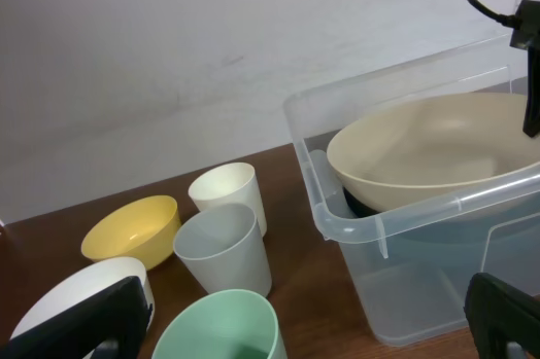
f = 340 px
TCP correction for the teal cup seen at [225, 328] (metres; positive means right and up): [-0.06, -0.13]
the beige bowl seen at [440, 143] left-right relation to gripper: right
the beige bowl seen at [440, 143] depth along approach from the fingertips (metres): 0.30
